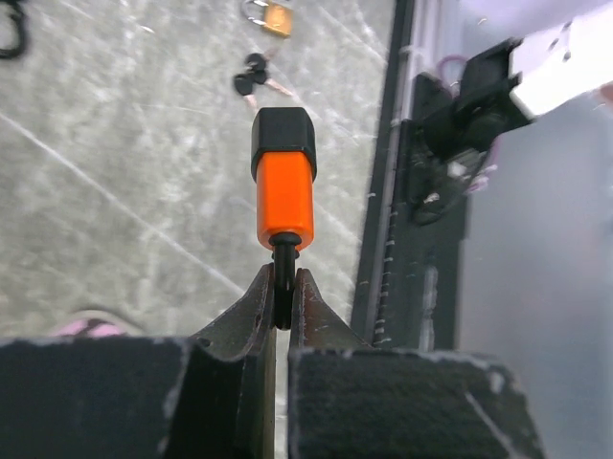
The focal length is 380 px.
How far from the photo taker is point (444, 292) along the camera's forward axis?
0.464 metres

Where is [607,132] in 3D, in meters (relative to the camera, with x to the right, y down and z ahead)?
(0.601, -0.198, 0.736)

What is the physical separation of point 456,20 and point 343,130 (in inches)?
12.63

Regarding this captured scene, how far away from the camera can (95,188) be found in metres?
0.322

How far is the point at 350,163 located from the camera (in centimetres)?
44.6

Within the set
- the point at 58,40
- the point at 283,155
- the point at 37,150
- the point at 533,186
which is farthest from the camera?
the point at 533,186

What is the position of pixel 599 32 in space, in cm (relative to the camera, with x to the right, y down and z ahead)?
(24.1, -16.4, 30.6)

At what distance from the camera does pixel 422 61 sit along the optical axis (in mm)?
535

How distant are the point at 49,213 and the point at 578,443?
0.701 m

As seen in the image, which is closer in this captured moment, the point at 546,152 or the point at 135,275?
the point at 135,275

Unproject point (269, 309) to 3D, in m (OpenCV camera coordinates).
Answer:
(-0.009, 0.021, 0.100)

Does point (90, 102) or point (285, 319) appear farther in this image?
point (90, 102)

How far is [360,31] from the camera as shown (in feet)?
1.634

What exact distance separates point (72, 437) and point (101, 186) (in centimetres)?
33.9

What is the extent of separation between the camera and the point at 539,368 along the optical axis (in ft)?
1.688

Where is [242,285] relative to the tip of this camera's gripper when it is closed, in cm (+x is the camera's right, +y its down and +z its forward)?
(-5.4, 3.4, 21.2)

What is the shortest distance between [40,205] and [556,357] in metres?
0.654

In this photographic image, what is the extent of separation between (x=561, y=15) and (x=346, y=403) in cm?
79.7

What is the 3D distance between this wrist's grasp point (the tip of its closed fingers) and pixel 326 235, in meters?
0.265

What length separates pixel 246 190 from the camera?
1.253 ft

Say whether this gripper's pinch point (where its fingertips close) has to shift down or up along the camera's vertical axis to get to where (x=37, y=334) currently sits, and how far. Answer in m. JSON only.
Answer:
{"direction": "down", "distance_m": 0.061}

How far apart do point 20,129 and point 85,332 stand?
0.582 ft

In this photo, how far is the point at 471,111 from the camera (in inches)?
15.65

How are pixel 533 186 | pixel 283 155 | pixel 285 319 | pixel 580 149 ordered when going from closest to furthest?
1. pixel 285 319
2. pixel 283 155
3. pixel 533 186
4. pixel 580 149

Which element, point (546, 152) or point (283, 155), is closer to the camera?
point (283, 155)

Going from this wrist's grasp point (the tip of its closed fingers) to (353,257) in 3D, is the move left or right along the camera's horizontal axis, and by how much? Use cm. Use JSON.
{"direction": "right", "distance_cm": 6.1}

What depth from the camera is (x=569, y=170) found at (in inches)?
25.47
